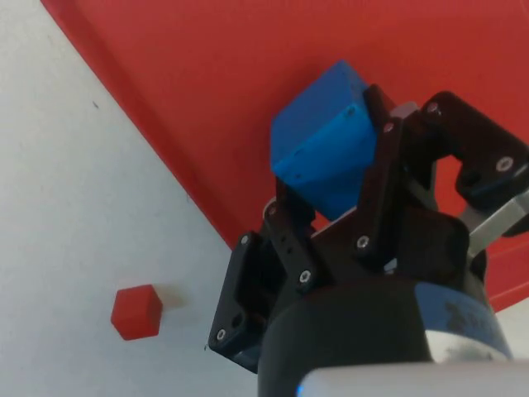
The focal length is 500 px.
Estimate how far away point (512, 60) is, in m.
0.29
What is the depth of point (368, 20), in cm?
27.5
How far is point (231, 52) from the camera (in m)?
0.28
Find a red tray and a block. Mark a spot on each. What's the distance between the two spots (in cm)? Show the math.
Red tray: pixel (201, 72), depth ≈ 29.0 cm
Block: pixel (136, 312), depth ≈ 38.6 cm
Difference in the image plane ≈ 16.9 cm
Depth difference = 38.6 - 29.0 = 9.6 cm
Straight-line distance = √(difference in the image plane² + depth difference²) = √(16.9² + 9.6²) = 19.4 cm
